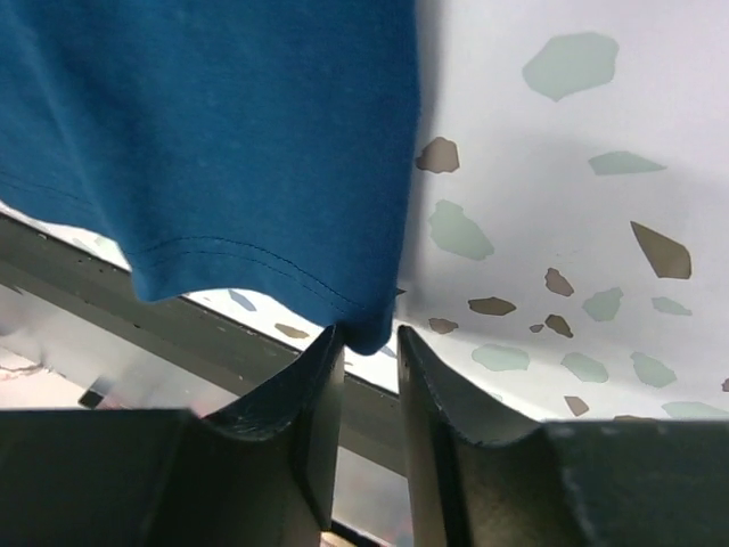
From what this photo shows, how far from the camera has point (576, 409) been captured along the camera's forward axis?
0.506 ft

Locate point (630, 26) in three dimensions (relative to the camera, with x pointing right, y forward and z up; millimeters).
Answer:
(38, 65, 37)

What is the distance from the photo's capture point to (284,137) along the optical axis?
10.3 centimetres

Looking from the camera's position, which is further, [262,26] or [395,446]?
[395,446]

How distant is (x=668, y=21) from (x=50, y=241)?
284 mm

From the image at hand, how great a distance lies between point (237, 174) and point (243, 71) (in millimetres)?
31

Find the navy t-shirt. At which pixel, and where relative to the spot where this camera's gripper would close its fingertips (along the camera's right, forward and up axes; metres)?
(228,137), offset (-0.034, -0.039, 0.053)

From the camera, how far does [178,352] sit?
11.54 inches

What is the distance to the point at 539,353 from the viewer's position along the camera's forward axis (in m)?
0.138

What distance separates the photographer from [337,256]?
125 millimetres

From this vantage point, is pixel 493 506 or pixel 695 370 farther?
pixel 695 370

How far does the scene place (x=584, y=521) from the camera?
0.095 ft

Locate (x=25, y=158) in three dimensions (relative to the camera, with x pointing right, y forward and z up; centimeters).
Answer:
(-12.5, 15.9, 4.4)

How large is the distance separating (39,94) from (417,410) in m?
0.134

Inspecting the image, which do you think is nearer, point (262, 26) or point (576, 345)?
point (262, 26)

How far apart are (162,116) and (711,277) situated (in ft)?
0.427

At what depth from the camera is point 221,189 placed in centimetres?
12.5

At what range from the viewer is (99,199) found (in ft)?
0.409
